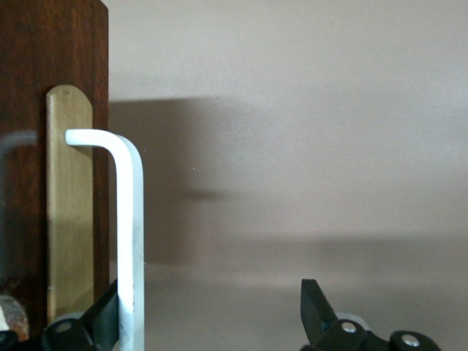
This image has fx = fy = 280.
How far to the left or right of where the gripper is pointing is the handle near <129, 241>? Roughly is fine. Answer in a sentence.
I need to move sideways to line up with the handle near <129, 241>, and the move is 4 cm left.
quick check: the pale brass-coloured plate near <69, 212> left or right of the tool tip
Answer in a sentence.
The side of the gripper that the pale brass-coloured plate near <69, 212> is on is the left.
